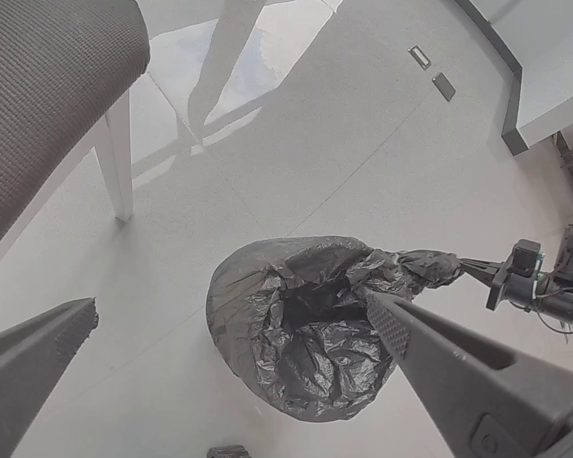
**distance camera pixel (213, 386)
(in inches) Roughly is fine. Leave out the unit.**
20

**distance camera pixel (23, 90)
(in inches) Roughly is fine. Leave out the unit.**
3

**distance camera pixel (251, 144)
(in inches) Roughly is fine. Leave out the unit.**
25

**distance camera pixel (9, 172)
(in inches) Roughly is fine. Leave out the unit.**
3

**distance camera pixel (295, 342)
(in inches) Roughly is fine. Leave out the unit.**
18

